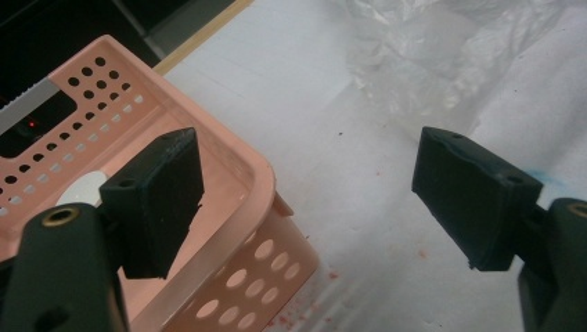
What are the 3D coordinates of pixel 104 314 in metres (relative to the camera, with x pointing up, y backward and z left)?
(-0.023, -0.047, 0.030)

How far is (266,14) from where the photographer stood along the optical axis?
36.9 centimetres

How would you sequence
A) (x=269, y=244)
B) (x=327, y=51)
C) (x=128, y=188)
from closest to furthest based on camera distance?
(x=128, y=188) < (x=269, y=244) < (x=327, y=51)

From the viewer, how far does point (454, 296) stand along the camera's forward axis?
132 millimetres

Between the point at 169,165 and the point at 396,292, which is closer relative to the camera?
the point at 169,165

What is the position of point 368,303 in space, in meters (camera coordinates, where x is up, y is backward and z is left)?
(-0.066, -0.143, -0.036)

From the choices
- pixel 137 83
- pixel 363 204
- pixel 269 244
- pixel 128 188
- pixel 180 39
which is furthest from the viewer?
pixel 180 39

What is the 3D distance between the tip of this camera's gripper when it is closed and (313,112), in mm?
133

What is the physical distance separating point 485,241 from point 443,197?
0.02 meters

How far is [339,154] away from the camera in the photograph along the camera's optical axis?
0.20 meters

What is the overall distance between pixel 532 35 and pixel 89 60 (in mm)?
355

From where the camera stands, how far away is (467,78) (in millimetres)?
197

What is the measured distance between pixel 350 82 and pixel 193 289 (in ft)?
0.65

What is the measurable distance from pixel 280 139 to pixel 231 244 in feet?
0.48

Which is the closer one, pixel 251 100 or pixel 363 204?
pixel 363 204

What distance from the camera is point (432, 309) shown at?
132 millimetres

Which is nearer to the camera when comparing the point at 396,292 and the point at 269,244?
the point at 269,244

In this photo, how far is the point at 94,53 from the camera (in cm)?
27.5

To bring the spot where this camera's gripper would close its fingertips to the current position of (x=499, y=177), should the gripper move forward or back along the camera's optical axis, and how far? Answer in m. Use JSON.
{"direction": "back", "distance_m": 0.035}

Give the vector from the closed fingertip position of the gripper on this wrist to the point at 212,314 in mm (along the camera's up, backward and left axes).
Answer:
(-62, -8, 36)

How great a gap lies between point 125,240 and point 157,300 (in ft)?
0.09

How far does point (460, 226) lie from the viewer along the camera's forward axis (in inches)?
3.42

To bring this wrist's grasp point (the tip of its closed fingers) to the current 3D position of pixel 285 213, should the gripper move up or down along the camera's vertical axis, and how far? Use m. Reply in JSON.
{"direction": "down", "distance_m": 0.023}

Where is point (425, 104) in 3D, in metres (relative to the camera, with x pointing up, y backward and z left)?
(0.041, -0.198, -0.087)

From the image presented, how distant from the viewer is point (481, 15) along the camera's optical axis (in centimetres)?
22.5

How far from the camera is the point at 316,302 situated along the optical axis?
0.501 ft

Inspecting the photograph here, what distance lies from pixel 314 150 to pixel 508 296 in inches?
5.23
